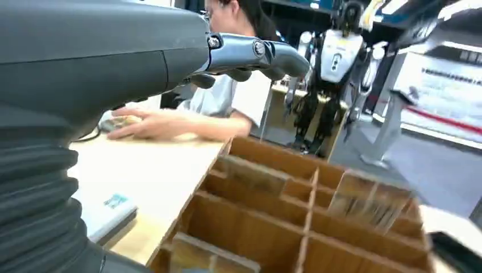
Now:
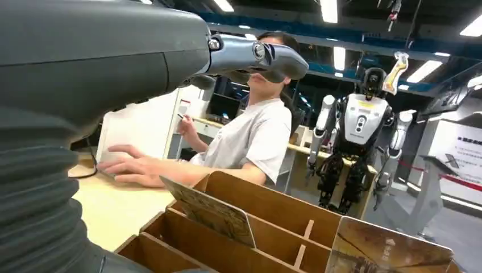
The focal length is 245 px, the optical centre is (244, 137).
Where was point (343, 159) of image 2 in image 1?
[318, 97]
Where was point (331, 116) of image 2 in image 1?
[307, 54]
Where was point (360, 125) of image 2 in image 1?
[336, 63]
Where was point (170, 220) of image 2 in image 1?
[213, 181]
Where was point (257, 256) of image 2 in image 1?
[284, 201]
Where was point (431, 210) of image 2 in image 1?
[391, 138]
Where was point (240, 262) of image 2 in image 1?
[271, 206]
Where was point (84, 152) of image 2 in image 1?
hidden
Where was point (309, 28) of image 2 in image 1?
out of view
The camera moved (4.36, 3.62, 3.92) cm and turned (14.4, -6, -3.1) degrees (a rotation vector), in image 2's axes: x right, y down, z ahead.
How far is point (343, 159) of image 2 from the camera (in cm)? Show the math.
In image 1: (318, 97)
Lens distortion: small
With the camera's turn undone = (318, 97) rotated by (-14.4, 6, 3.1) degrees = (347, 164)
Parallax in y = 164 - 159 = 5 px, too small to triangulate
Estimated depth ≈ 190.2 cm
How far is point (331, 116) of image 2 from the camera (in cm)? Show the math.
In image 1: (307, 54)
Lens distortion: small
With the camera's turn undone = (307, 54) rotated by (-14.4, 6, 3.1) degrees = (334, 121)
Parallax in y = 121 - 116 = 5 px, too small to triangulate
Estimated depth ≈ 185.0 cm
